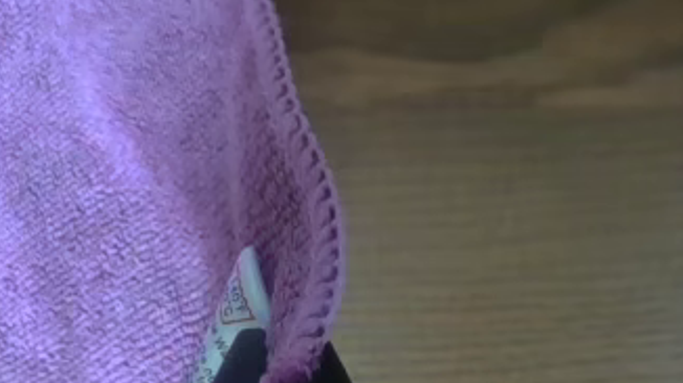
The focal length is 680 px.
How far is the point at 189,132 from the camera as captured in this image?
0.168m

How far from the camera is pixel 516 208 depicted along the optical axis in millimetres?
199

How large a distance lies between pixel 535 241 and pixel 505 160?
0.082 feet

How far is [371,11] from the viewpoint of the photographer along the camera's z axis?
0.609 feet

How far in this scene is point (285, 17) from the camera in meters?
0.182

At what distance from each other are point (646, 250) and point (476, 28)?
0.265 ft

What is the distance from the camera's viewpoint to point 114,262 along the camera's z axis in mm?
172

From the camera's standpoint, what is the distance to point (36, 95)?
165mm

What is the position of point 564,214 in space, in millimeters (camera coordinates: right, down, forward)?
(63, 6, 202)

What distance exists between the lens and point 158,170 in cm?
17.0

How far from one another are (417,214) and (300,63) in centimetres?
5.3

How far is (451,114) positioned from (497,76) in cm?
1.7

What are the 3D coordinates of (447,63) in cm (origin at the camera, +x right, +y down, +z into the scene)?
(2.9, -3.6, 19.1)

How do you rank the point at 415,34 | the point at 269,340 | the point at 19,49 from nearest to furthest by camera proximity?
the point at 269,340
the point at 19,49
the point at 415,34

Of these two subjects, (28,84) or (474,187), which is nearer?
(28,84)

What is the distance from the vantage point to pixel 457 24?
0.622 ft

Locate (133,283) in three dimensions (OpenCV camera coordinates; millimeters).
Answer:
(-54, 24, 172)

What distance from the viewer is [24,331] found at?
171 mm

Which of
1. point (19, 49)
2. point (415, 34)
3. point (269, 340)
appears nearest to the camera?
point (269, 340)

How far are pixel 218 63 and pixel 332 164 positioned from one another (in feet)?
0.143

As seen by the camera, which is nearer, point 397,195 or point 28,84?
point 28,84

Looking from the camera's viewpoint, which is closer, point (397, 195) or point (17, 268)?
point (17, 268)

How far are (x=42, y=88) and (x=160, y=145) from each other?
34 mm
